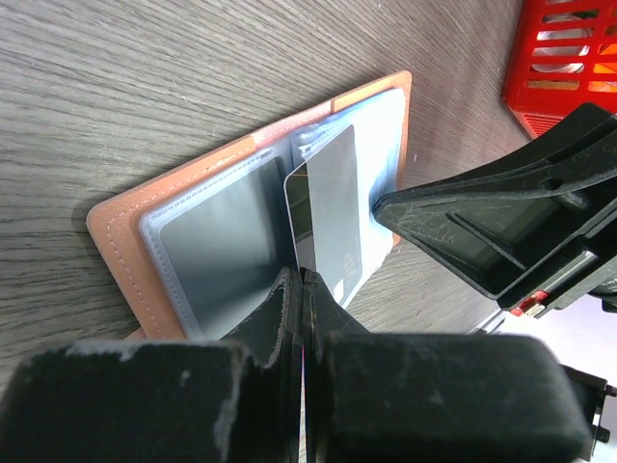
the grey credit card located at (332, 207) lateral side vs the fingertips: right
the grey credit card located at (332, 207) forward offset from fingertips along the approach axis: 3 centimetres
